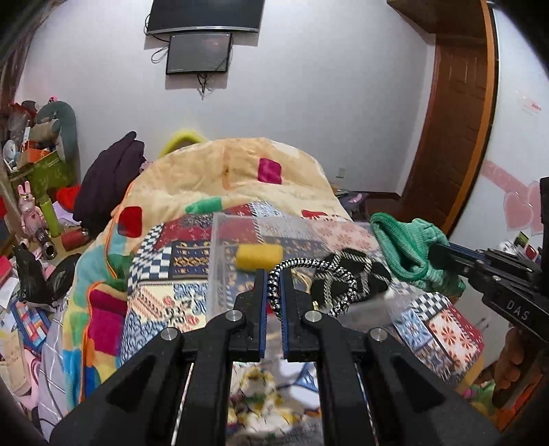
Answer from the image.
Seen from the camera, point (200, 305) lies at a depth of 23.6 cm.
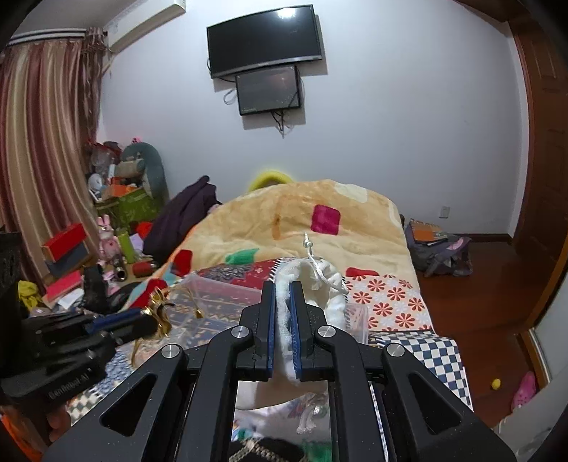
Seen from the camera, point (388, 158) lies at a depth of 129.6 cm.
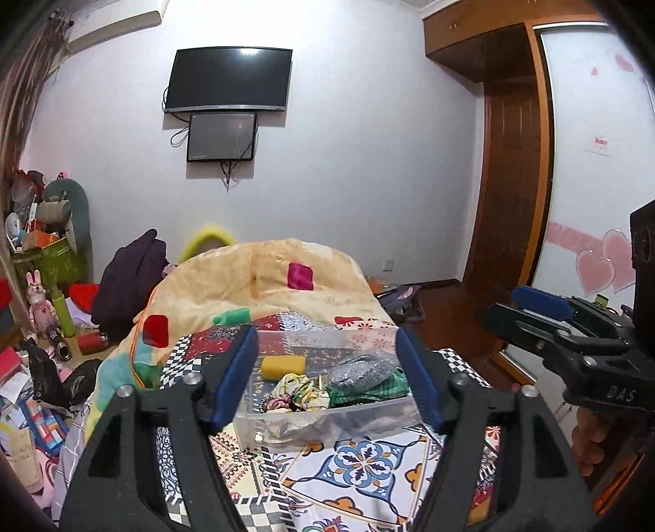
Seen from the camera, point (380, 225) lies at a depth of 180.9 cm.
